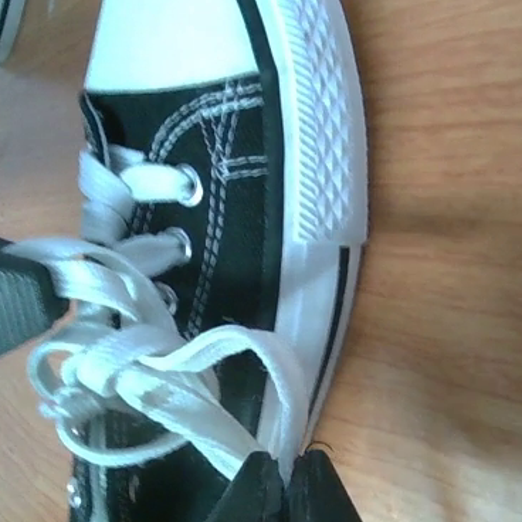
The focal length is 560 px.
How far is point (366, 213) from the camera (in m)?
0.127
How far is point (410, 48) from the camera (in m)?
0.126
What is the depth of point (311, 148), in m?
0.115
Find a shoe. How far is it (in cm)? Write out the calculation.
Location: (223, 166)
Edges: (64, 286), (353, 286)
Size in pixels = 353 - 64 = 289 px
Actual size: about 6.3 cm
Depth = focal length * actual size / size in pixels = 560 * 6.3 / 289 = 12.2 cm
